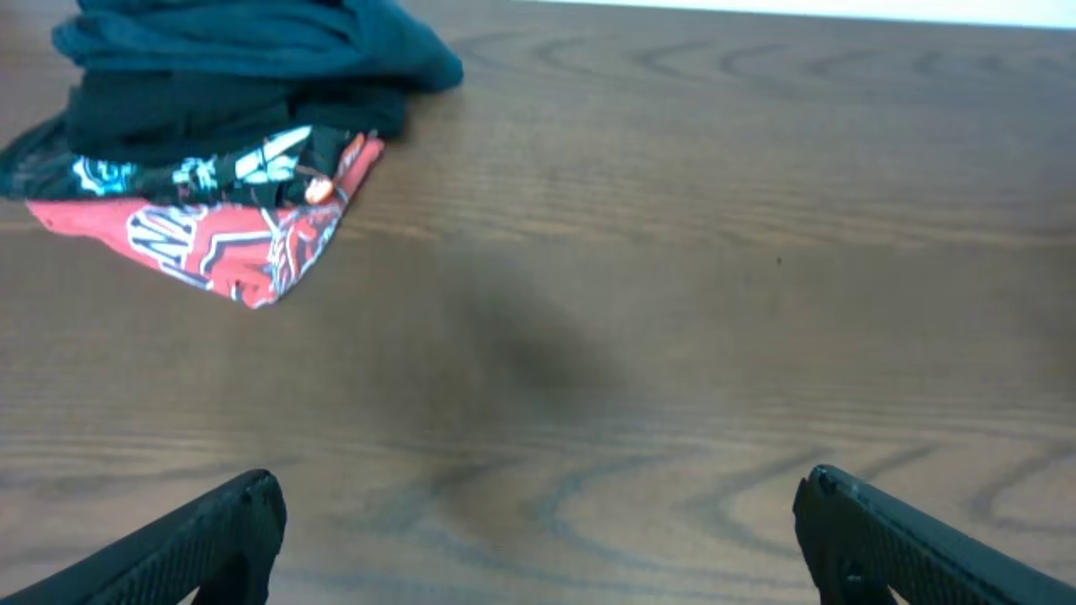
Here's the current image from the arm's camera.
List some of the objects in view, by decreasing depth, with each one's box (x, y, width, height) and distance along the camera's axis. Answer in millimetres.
1. red printed cloth: [27, 134, 356, 174], 402 mm
2. black patterned cloth: [0, 118, 355, 90], 394 mm
3. dark teal cloth: [52, 0, 410, 92], 366 mm

